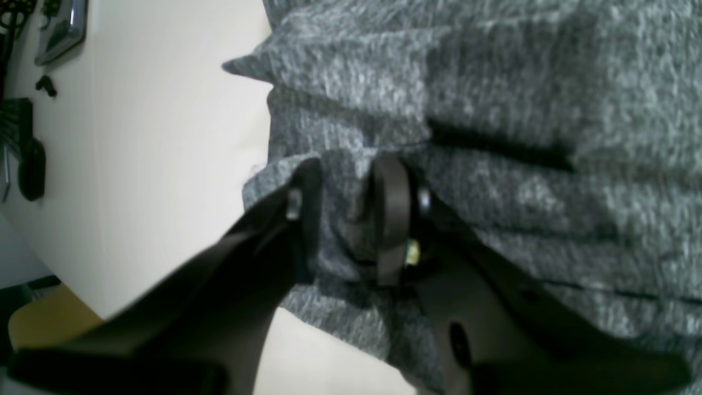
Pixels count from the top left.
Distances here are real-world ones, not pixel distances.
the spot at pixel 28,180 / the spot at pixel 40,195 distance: 40 mm
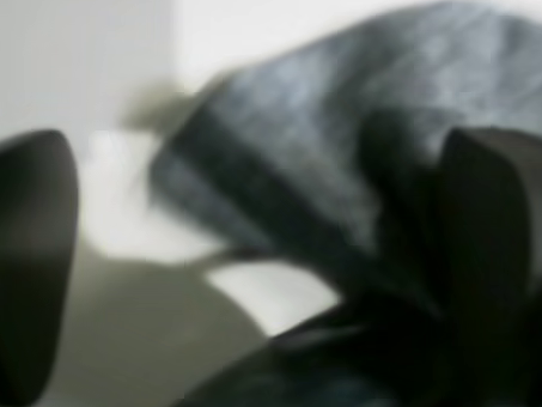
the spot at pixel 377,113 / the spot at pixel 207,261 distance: 41 mm
